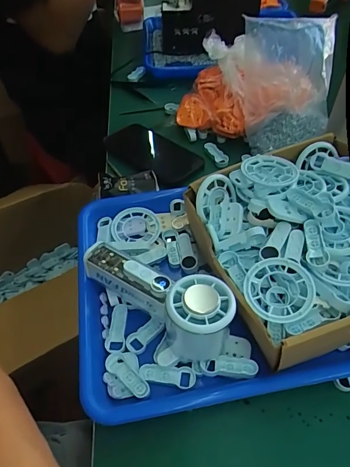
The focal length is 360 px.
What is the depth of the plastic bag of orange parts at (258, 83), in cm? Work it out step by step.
Opposite edges: (176, 113), (327, 113)
True size ≈ 20.8 cm
Size in the image = 327 - 176 = 151 px
Depth = focal length · true size / size in the image = 360 · 20.8 / 151 = 49.6 cm
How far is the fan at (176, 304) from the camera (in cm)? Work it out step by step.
Opposite edges: (84, 263), (236, 310)
True size ≈ 14.6 cm
Size in the image = √((236 - 84)² + (310 - 263)²) = 159 px
Depth = focal length · true size / size in the image = 360 · 14.6 / 159 = 33.1 cm
